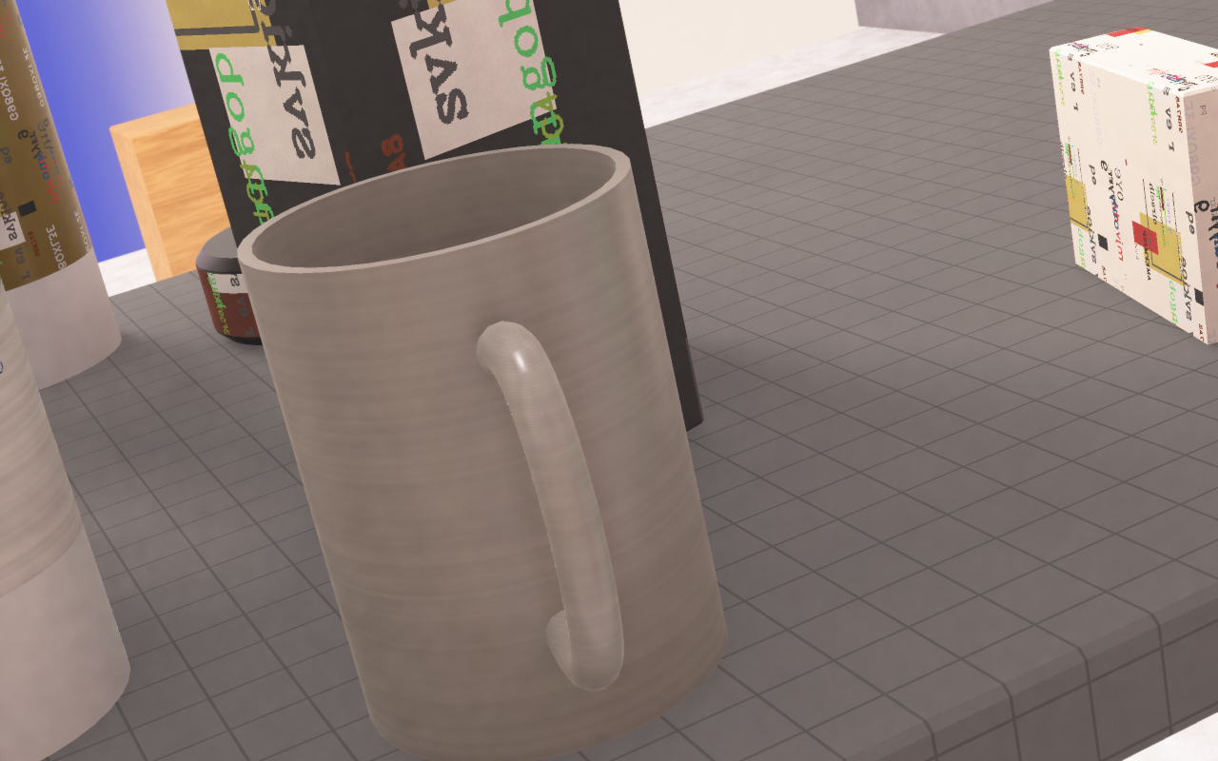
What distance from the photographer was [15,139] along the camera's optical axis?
675 millimetres

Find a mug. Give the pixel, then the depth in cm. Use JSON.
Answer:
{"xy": [457, 460], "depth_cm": 34.6}

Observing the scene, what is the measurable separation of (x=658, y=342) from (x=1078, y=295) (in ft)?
0.753

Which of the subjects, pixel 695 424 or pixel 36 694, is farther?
pixel 695 424

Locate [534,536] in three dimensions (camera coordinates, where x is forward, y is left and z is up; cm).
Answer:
(35.2, 1.4, -3.0)

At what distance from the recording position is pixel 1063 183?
0.668 m

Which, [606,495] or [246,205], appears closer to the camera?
[606,495]

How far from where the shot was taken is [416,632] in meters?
0.363

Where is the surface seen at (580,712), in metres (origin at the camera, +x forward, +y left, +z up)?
(0.366, 0.006, -0.067)

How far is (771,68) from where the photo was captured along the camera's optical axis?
549.1 centimetres

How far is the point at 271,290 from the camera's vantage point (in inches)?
13.72

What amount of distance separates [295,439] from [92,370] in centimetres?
36.1

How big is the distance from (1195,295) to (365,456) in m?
0.255

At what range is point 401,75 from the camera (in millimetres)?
436

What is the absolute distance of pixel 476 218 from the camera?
41.0cm

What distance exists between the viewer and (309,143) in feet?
1.443

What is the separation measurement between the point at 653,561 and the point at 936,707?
6.3cm
